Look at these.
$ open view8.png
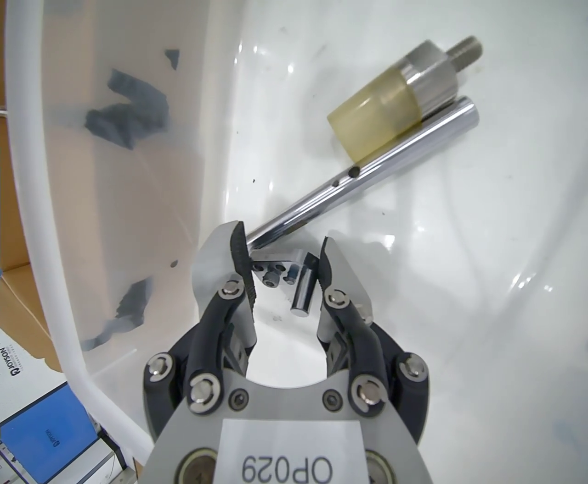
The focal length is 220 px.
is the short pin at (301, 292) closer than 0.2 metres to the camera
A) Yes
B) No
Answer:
A) Yes
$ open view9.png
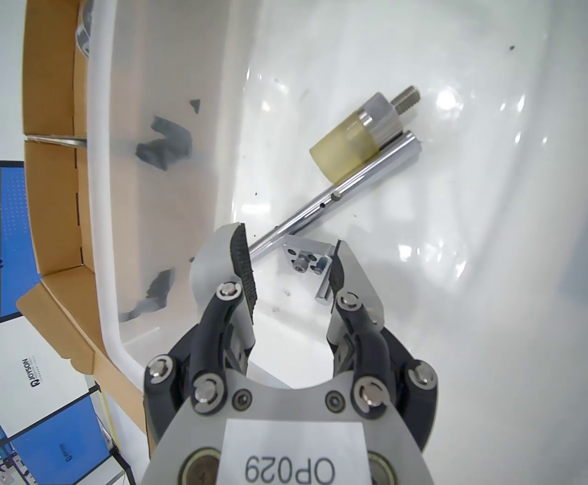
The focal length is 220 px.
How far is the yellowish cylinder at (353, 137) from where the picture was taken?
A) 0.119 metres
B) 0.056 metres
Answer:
A) 0.119 metres
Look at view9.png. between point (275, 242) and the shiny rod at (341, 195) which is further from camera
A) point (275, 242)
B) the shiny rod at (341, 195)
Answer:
A) point (275, 242)
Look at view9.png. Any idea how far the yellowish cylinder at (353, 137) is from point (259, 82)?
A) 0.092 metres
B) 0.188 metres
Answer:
A) 0.092 metres
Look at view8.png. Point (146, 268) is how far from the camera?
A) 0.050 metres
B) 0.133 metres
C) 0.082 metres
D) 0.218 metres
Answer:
B) 0.133 metres
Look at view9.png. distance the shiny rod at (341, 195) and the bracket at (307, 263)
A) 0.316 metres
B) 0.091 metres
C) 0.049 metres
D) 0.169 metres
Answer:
C) 0.049 metres
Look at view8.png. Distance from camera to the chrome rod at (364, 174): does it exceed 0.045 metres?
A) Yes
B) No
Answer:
A) Yes
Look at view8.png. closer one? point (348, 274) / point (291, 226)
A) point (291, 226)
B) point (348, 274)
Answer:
B) point (348, 274)
